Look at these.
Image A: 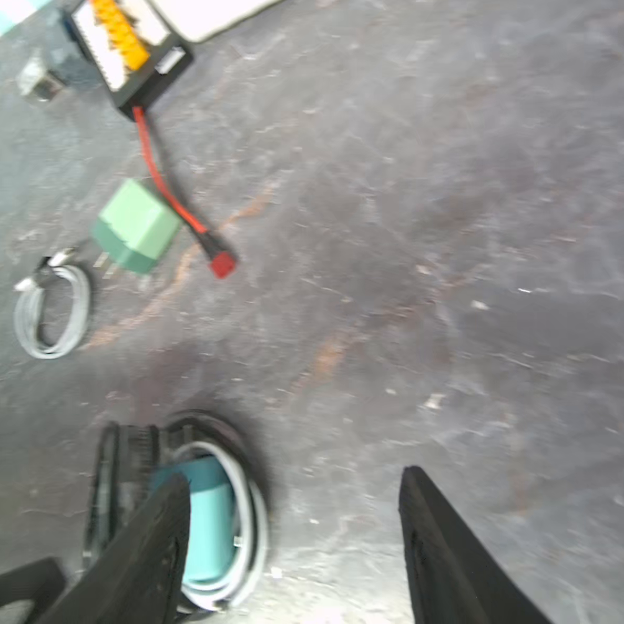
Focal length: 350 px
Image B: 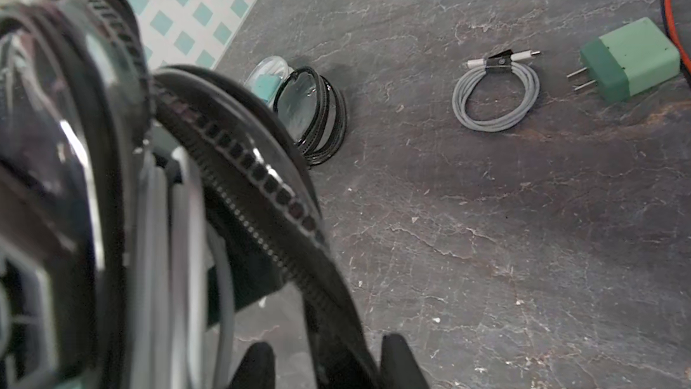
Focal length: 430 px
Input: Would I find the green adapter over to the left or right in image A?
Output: left
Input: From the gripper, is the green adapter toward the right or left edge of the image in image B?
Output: right
